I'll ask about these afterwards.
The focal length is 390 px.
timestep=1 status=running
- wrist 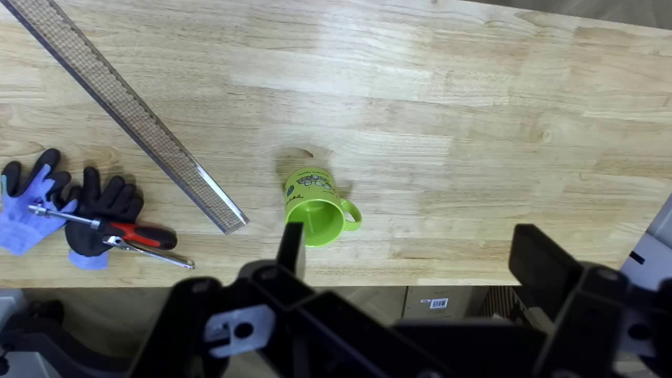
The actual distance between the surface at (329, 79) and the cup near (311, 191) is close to 16 cm.
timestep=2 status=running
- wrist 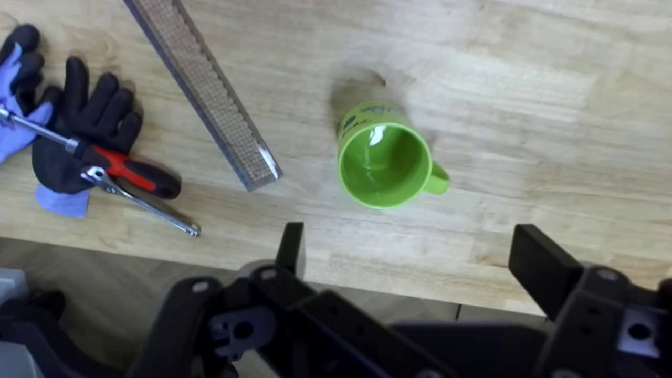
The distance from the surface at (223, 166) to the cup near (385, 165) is 19 cm.
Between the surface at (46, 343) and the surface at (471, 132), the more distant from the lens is the surface at (46, 343).
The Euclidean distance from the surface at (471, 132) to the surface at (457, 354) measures 38 cm.
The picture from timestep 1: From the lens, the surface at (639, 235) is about 79 cm away.
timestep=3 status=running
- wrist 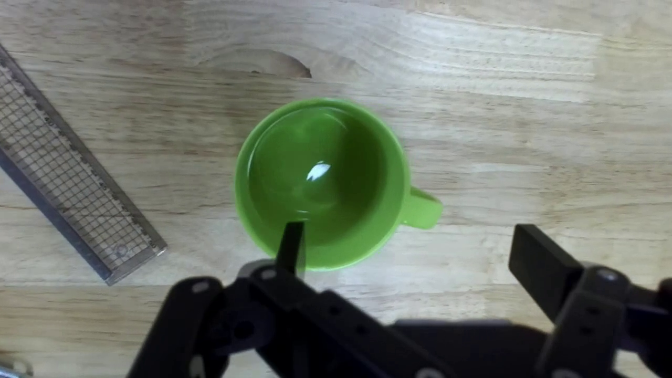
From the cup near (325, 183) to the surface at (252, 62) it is 10 cm.
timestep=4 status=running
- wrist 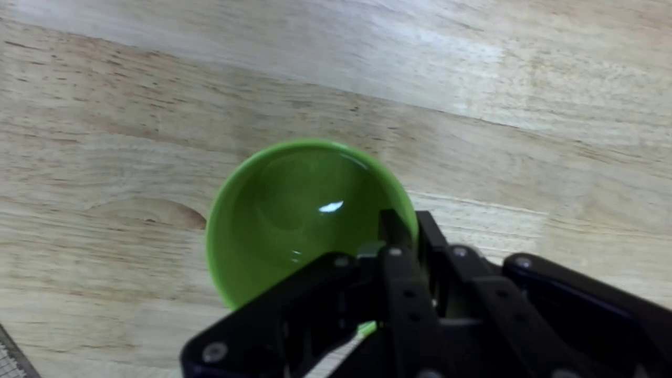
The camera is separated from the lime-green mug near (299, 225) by 24 cm.
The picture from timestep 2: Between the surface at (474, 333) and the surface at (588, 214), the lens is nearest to the surface at (474, 333).
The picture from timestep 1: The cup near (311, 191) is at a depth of 54 cm.
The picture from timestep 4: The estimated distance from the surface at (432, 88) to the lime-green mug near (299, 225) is 12 cm.
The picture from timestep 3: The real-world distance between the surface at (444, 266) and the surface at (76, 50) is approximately 30 cm.
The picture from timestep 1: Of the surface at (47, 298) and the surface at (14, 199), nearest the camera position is the surface at (14, 199).
